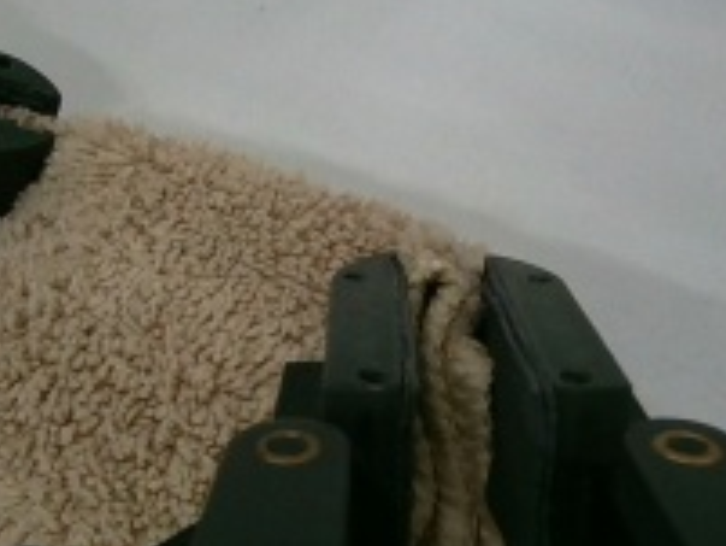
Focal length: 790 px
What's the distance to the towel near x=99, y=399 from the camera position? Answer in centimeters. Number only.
10.1
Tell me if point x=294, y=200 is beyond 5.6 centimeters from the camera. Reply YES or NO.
YES
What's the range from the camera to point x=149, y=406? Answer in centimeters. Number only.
9.8
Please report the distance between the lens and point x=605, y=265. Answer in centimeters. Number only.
11.6
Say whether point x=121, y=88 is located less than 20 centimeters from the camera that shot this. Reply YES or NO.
YES
